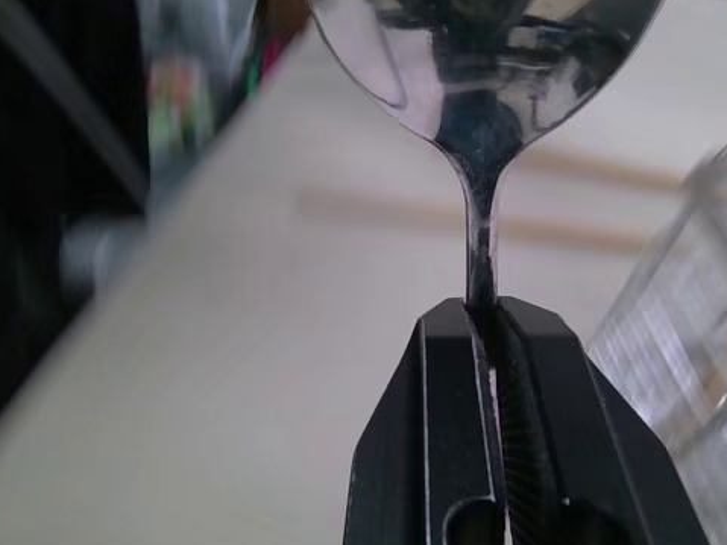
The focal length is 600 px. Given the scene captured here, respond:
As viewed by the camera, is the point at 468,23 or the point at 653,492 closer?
the point at 653,492

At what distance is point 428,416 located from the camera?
64 millimetres

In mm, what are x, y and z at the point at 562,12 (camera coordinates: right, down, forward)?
(32, -42, 96)

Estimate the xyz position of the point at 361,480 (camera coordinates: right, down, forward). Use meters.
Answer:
(0.000, 0.021, 0.061)

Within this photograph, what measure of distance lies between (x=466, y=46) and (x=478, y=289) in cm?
4.0

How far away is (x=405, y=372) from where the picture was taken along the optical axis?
0.074 m

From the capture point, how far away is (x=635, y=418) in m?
0.065

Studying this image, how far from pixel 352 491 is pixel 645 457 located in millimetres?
31

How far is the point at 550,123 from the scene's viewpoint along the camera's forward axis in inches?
3.99

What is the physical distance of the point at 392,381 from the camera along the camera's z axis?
7.3cm

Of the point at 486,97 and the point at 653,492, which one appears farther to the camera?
the point at 486,97

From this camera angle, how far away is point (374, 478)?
2.40 inches

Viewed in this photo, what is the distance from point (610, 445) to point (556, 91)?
0.062 meters

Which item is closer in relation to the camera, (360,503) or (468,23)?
(360,503)

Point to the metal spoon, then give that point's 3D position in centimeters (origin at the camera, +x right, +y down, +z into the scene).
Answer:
(483, 14), at (1.9, -4.2, 9.7)

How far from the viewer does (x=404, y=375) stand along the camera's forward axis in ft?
0.242

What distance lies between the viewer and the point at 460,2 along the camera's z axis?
9.7 centimetres
